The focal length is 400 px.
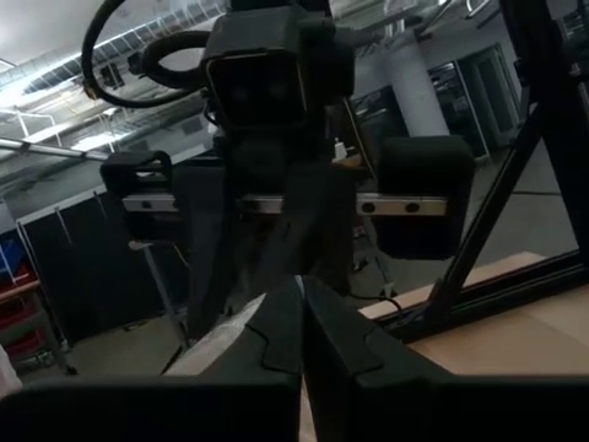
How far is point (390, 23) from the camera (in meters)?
5.12

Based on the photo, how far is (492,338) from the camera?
18.61 inches

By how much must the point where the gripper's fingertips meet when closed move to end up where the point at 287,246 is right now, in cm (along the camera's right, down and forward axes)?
(-0.6, -1.0, 5.3)

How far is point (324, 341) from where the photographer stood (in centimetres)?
7.6

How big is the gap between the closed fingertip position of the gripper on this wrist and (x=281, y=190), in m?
0.10

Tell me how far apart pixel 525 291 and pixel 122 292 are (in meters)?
4.61

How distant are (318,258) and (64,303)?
512.8cm

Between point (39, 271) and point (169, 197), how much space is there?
5166 millimetres

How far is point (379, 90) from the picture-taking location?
5195 millimetres

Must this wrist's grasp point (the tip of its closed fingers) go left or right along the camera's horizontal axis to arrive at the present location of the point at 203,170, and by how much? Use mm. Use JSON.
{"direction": "left", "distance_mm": 46}

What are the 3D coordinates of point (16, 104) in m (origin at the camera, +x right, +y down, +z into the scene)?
(-2.811, -1.174, 3.807)

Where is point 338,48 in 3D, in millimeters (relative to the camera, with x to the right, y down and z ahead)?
(19, -78, 182)

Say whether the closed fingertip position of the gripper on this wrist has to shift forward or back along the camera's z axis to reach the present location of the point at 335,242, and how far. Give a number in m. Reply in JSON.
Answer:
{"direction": "forward", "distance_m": 0.076}

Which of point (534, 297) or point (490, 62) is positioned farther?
point (490, 62)

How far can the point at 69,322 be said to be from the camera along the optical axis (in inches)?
175.00

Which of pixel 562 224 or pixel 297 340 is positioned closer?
pixel 297 340

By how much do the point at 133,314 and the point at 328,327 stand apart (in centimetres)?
487.6

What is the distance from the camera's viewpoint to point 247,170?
0.673 feet

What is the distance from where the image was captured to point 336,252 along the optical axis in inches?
7.42

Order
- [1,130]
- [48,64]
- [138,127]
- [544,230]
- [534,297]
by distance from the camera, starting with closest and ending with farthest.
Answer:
[534,297] < [544,230] < [48,64] < [1,130] < [138,127]

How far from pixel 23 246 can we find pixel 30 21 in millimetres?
2496

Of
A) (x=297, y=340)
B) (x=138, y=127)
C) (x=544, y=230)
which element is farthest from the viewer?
(x=138, y=127)

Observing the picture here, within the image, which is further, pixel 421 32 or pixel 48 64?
pixel 421 32

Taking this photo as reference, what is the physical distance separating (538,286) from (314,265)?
0.46 metres

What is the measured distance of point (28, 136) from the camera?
4.36m

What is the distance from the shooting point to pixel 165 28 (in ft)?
11.86

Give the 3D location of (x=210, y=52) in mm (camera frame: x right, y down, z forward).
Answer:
(-39, -79, 183)
